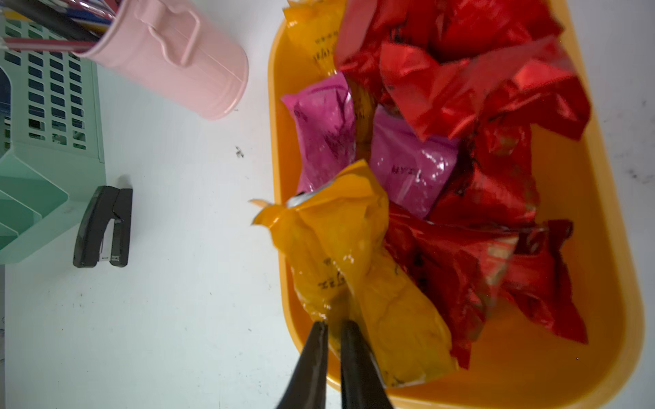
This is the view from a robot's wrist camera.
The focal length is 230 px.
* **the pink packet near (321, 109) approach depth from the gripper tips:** 0.08 meters
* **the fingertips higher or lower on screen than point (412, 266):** lower
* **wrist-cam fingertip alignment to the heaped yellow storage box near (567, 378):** right: 0.11 meters and down: 0.02 meters
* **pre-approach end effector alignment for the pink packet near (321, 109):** left: 0.00 meters and up: 0.07 meters
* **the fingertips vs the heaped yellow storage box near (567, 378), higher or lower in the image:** higher
